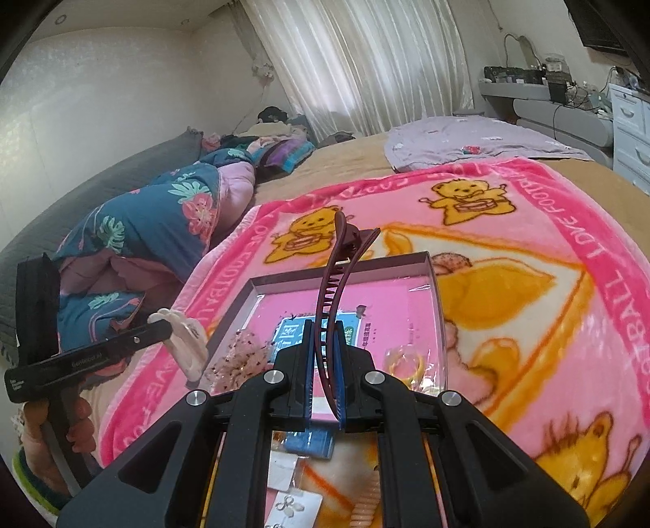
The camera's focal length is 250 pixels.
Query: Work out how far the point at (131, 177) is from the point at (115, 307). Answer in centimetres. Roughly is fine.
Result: About 128 centimetres.
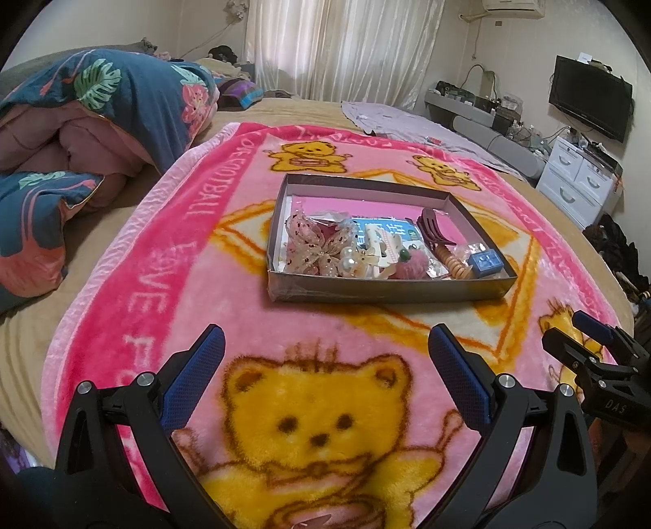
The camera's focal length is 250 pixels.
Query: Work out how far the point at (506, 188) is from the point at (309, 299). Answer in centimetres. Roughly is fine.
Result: About 77 centimetres.
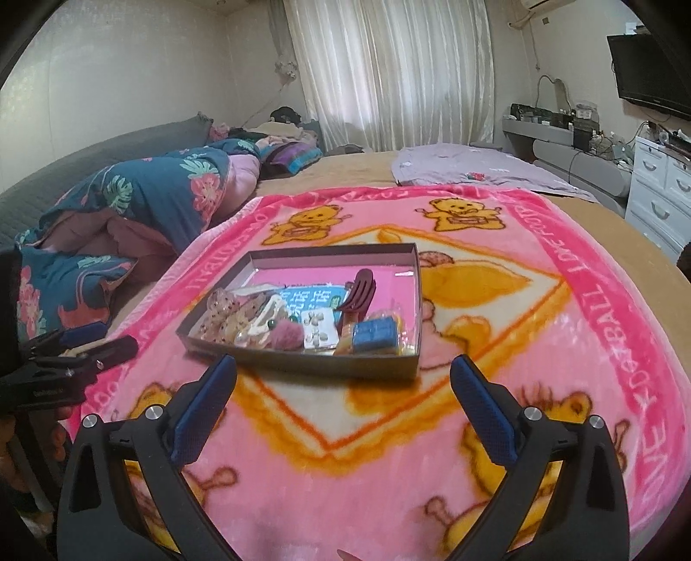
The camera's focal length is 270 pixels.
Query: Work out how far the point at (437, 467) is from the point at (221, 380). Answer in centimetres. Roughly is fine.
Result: About 18 centimetres.
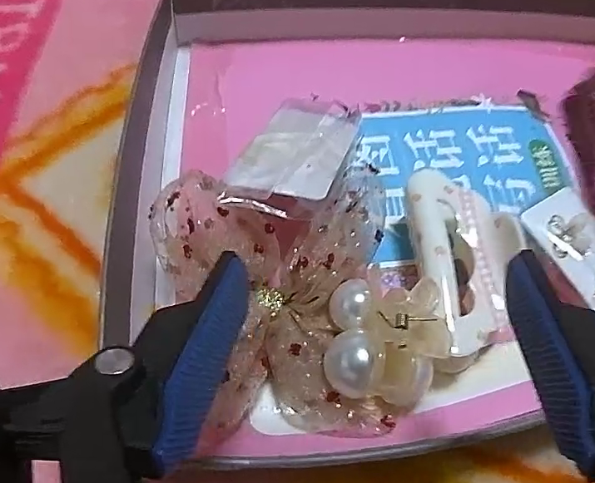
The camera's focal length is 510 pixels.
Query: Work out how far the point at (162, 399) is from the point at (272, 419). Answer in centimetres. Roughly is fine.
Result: About 11 centimetres.
